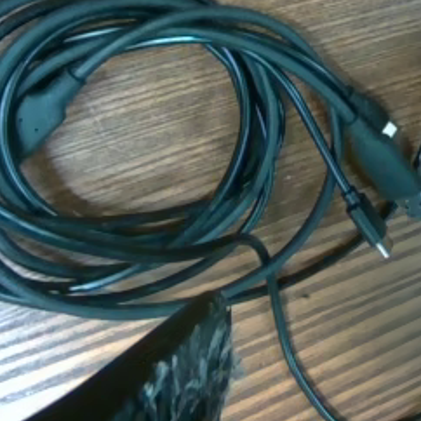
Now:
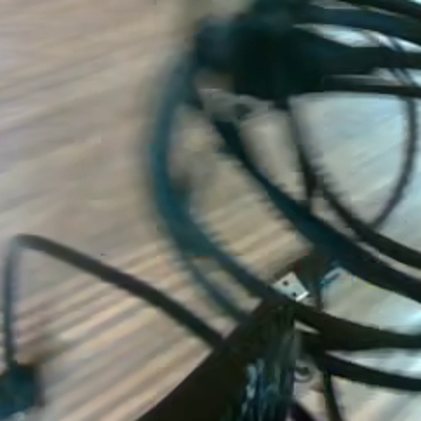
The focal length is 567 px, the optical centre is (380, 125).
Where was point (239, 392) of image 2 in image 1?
on the gripper
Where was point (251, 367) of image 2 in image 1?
on the gripper
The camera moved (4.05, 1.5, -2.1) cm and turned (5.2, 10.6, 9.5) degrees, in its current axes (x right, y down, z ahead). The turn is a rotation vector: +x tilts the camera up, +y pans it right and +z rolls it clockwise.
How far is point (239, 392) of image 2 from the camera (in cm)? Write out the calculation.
Same point in image 1: it moves with the camera, so can't triangulate
Estimated depth ≈ 6.2 cm
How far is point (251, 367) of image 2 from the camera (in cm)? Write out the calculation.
Same point in image 1: it moves with the camera, so can't triangulate
Estimated depth ≈ 6.7 cm
